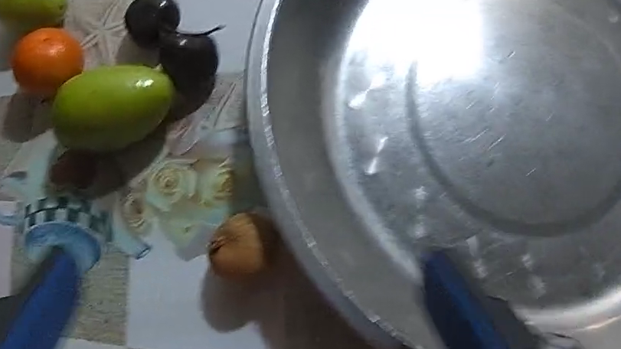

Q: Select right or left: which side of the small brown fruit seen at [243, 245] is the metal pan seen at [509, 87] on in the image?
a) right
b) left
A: a
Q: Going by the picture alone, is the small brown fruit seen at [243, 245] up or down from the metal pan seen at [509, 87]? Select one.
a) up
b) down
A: b
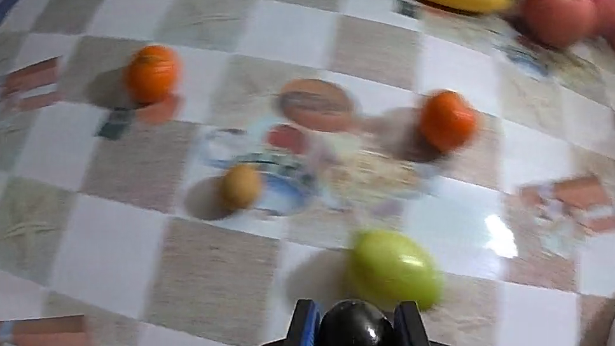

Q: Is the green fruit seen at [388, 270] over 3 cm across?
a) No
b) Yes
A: b
